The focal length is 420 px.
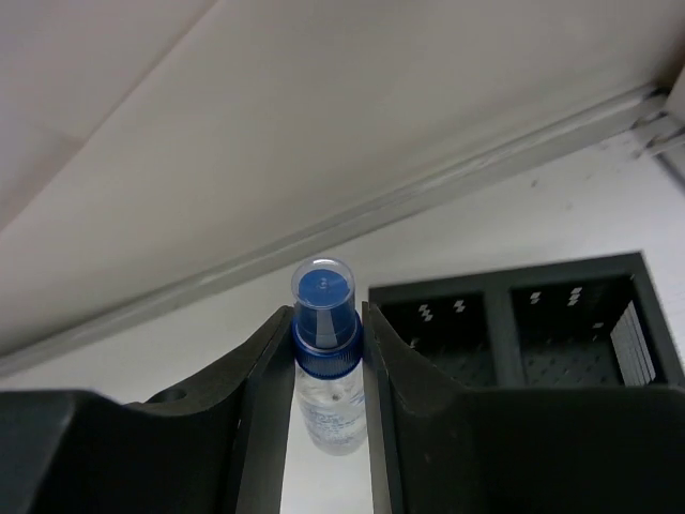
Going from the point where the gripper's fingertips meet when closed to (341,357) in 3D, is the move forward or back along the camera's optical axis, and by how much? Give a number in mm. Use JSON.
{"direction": "back", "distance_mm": 25}

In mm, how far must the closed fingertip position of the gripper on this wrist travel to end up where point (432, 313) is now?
195

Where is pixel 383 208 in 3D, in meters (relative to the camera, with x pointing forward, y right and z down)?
(0.526, 0.049, -0.064)

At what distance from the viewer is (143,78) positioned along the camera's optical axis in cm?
31.8

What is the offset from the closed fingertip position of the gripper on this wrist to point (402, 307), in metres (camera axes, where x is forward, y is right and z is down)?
(0.173, 0.050, 0.017)

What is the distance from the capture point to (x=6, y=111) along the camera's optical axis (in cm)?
32.0

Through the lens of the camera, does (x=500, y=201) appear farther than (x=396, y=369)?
Yes

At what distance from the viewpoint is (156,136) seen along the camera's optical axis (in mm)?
367

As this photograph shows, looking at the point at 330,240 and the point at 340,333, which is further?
the point at 330,240

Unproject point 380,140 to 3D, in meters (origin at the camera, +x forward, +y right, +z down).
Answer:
(0.450, 0.038, -0.127)

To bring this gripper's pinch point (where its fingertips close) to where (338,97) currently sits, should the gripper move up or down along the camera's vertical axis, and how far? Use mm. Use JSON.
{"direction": "up", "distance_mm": 165}

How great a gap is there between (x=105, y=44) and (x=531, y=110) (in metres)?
0.418

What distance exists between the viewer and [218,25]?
296mm

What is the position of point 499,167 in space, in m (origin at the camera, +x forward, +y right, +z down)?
(0.493, 0.181, -0.108)

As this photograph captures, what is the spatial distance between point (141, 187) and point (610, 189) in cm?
47.2

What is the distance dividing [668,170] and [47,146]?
592 mm

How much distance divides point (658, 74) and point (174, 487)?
60.1 cm

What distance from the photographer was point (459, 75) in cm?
39.4

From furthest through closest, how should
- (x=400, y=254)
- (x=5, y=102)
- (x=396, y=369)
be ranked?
(x=400, y=254) → (x=5, y=102) → (x=396, y=369)

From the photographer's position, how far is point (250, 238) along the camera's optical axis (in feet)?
1.800

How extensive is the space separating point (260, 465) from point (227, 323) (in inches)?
18.12

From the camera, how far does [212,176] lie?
428 mm

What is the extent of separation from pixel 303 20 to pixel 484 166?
0.284 meters

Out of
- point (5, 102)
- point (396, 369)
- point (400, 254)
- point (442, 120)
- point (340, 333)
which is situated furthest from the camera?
point (400, 254)

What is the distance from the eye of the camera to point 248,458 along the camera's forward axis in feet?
0.234

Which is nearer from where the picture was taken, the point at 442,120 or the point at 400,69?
the point at 400,69

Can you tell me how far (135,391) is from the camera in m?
0.526
